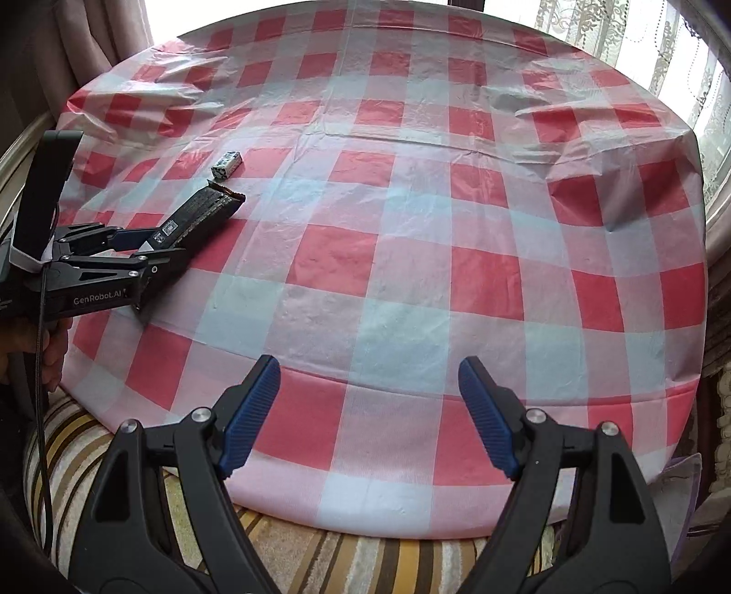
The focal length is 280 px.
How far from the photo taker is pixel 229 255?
7.94 inches

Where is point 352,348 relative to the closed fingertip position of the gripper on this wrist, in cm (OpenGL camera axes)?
(-1.2, -0.2, -3.7)

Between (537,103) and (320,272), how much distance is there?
34.5 cm

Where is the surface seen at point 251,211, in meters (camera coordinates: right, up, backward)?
(-0.104, 0.063, -0.225)

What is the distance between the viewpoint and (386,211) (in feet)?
0.73

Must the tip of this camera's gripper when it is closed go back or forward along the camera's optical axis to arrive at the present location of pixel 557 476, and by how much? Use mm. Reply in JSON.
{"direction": "back", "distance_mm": 83}

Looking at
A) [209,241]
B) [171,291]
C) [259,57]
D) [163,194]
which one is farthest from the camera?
[259,57]

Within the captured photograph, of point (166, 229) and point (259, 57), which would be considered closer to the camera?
point (166, 229)

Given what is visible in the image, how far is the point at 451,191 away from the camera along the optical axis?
0.24 metres

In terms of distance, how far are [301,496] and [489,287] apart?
18.0 cm

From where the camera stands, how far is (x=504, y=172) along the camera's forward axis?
0.835ft

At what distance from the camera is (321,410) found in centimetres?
14.7

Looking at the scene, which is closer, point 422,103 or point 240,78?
point 422,103

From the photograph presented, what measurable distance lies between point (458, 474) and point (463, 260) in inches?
5.71

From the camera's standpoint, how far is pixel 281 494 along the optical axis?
0.12 metres

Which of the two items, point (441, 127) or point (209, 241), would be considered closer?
point (209, 241)

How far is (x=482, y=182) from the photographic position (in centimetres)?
24.5

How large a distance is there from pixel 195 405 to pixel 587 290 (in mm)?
307

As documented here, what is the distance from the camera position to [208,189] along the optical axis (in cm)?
22.2

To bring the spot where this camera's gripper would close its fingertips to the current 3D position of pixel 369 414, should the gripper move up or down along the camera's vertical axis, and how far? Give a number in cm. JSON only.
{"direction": "down", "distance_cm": 3.7}

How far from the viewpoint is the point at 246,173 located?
0.26 meters

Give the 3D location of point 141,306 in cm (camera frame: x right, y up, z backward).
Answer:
(-18.8, -1.8, -17.5)

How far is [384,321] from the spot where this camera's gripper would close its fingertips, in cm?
4.9

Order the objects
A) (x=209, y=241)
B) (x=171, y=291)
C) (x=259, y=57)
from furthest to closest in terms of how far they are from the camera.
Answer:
(x=259, y=57) → (x=209, y=241) → (x=171, y=291)

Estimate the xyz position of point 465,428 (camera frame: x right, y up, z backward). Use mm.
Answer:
(55, -83, -140)

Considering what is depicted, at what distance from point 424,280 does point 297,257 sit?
92mm

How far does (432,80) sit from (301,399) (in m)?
0.40
